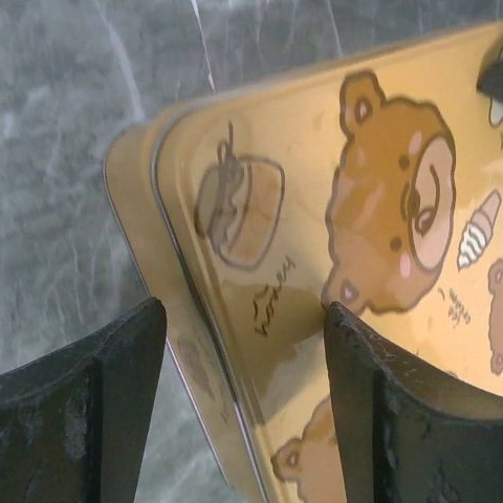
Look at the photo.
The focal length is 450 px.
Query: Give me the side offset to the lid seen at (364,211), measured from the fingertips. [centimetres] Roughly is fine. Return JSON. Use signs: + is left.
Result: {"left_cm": -4}
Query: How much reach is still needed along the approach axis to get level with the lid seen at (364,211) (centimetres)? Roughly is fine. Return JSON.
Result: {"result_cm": 3}
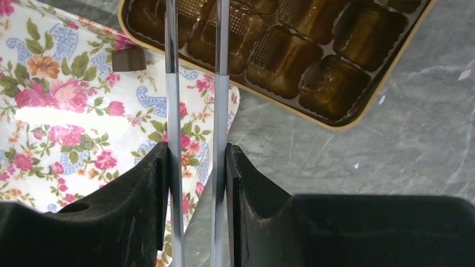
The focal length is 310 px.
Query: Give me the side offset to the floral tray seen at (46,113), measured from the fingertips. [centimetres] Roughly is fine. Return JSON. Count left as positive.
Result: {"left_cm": 14}
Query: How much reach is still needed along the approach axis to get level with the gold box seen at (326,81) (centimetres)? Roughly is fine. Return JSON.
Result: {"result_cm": 10}
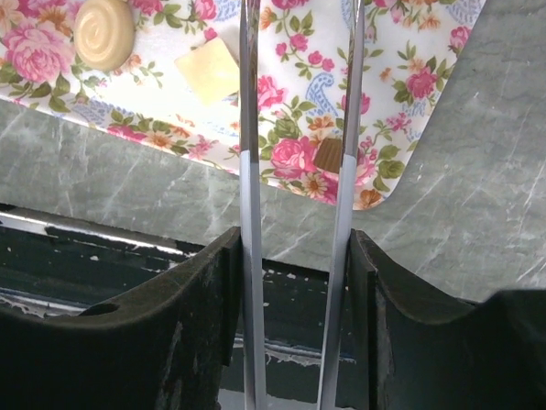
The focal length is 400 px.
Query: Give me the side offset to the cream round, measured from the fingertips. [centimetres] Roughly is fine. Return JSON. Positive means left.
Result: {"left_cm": 10}
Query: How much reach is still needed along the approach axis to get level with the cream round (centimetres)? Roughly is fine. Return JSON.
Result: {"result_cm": 10}
